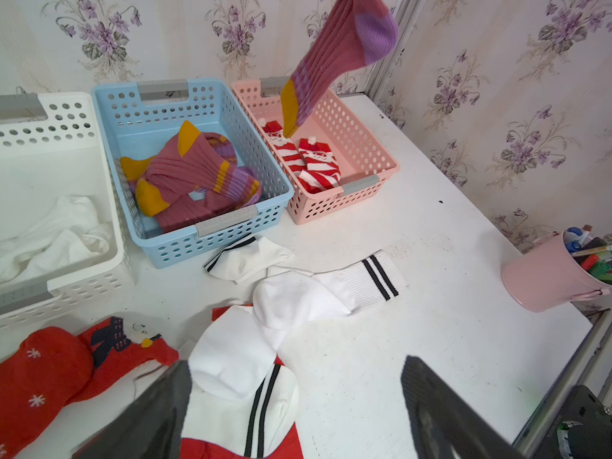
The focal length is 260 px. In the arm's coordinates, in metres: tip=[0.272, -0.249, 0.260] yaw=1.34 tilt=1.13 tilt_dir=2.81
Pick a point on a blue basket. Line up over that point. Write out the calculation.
Blue basket: pixel (212, 243)
Going straight down, the gripper lands at: (252, 413)
Error right in the image ≈ -0.078 m
Error up in the image ≈ 0.186 m
Image right, in the arm's axes = (cos(yaw), sin(yaw)) = (cos(1.34), sin(1.34)) = (0.229, 0.973)
Image up, in the arm's axes = (-sin(yaw), cos(yaw)) = (-0.973, 0.229)
Move = error right · image right + error up · image up = -0.078 · (0.229, 0.973) + 0.186 · (-0.973, 0.229) = (-0.199, -0.033) m
New position = tip + move = (0.272, -0.249) + (-0.199, -0.033) = (0.073, -0.282) m
Distance to move = √((-0.199)² + (-0.033)²) = 0.202 m
Lined up before moving (within 0.02 m)? 0.202 ≥ 0.02, so no
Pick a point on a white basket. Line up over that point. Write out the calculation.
White basket: pixel (74, 294)
Going straight down, the gripper lands at: (252, 413)
Error right in the image ≈ -0.202 m
Error up in the image ≈ 0.096 m
Image right, in the arm's axes = (cos(yaw), sin(yaw)) = (cos(1.34), sin(1.34)) = (0.229, 0.973)
Image up, in the arm's axes = (-sin(yaw), cos(yaw)) = (-0.973, 0.229)
Move = error right · image right + error up · image up = -0.202 · (0.229, 0.973) + 0.096 · (-0.973, 0.229) = (-0.140, -0.175) m
New position = tip + move = (0.272, -0.249) + (-0.140, -0.175) = (0.132, -0.424) m
Distance to move = √((-0.140)² + (-0.175)²) = 0.224 m
Lined up before moving (within 0.02 m)? 0.224 ≥ 0.02, so no
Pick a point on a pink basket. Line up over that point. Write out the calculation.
Pink basket: pixel (333, 206)
Going straight down, the gripper lands at: (252, 413)
Error right in the image ≈ 0.111 m
Error up in the image ≈ 0.285 m
Image right, in the arm's axes = (cos(yaw), sin(yaw)) = (cos(1.34), sin(1.34)) = (0.229, 0.973)
Image up, in the arm's axes = (-sin(yaw), cos(yaw)) = (-0.973, 0.229)
Move = error right · image right + error up · image up = 0.111 · (0.229, 0.973) + 0.285 · (-0.973, 0.229) = (-0.252, 0.173) m
New position = tip + move = (0.272, -0.249) + (-0.252, 0.173) = (0.020, -0.076) m
Distance to move = √((-0.252)² + 0.173²) = 0.306 m
Lined up before moving (within 0.02 m)? 0.306 ≥ 0.02, so no
